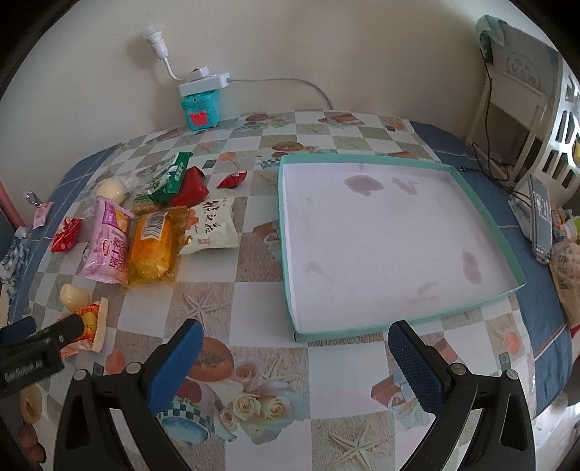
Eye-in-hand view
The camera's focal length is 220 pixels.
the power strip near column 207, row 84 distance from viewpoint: 35 centimeters
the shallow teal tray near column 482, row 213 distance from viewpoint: 24 centimeters
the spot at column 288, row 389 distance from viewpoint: 15 centimeters
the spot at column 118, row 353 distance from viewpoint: 16 centimeters
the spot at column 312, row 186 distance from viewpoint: 28 centimeters
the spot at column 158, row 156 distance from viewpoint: 37 centimeters
